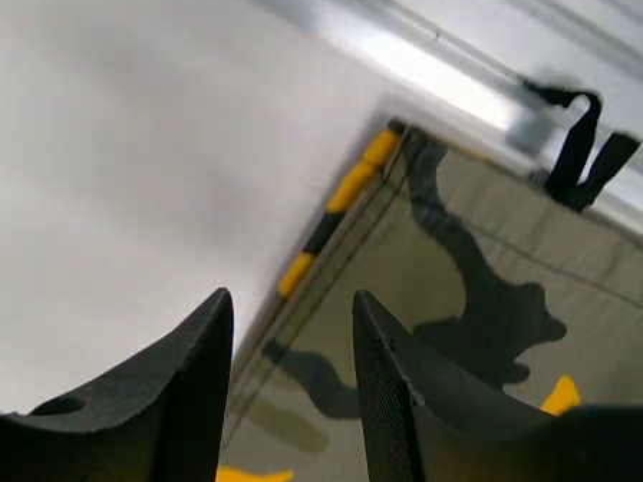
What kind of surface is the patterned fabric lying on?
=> The patterned fabric is lying on a pale, whitish surface.
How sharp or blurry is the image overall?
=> Soft and somewhat blurry
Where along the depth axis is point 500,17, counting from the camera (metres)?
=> 0.217m.
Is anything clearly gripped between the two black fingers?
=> No, nothing is clearly gripped between the fingers, which are apart with the fabric visible between them.
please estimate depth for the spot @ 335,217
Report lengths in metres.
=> 0.214m.
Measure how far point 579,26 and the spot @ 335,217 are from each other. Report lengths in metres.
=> 0.122m.
